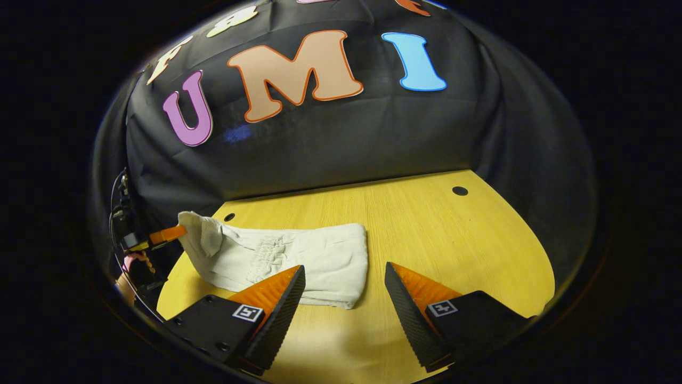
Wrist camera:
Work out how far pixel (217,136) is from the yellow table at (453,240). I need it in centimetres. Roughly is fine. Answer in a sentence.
The distance of pixel (217,136) from the yellow table at (453,240) is about 77 cm.
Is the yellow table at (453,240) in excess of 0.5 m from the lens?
no
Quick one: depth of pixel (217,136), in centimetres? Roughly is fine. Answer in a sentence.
Relative to the camera, pixel (217,136) sits at a depth of 44 cm.
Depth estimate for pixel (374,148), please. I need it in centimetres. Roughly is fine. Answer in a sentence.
Pixel (374,148) lies at roughly 51 cm from the camera.
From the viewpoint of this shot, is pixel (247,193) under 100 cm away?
yes
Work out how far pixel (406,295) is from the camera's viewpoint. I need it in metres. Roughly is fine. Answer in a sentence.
Relative to the camera, pixel (406,295) sits at a depth of 0.09 m.
